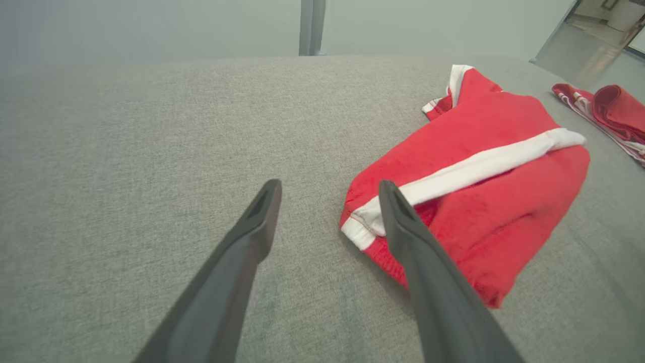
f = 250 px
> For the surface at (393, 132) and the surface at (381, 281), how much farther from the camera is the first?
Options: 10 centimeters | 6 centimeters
10 centimeters
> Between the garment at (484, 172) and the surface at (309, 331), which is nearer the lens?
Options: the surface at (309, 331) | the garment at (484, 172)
the surface at (309, 331)
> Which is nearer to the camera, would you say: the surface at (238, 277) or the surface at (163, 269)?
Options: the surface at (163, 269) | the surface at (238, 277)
the surface at (238, 277)
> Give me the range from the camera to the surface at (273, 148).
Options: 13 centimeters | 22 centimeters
22 centimeters
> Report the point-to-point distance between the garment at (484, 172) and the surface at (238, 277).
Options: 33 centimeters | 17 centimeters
17 centimeters
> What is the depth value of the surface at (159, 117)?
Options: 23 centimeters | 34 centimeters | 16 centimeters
23 centimeters
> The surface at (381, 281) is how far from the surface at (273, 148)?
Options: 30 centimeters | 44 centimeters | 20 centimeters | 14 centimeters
14 centimeters
